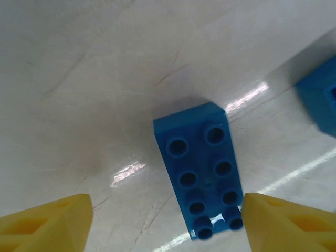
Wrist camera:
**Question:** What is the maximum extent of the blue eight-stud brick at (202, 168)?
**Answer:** 2.5 inches

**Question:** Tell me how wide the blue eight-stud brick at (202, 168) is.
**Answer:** 1.2 inches

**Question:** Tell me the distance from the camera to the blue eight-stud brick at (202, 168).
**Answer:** 3.6 inches

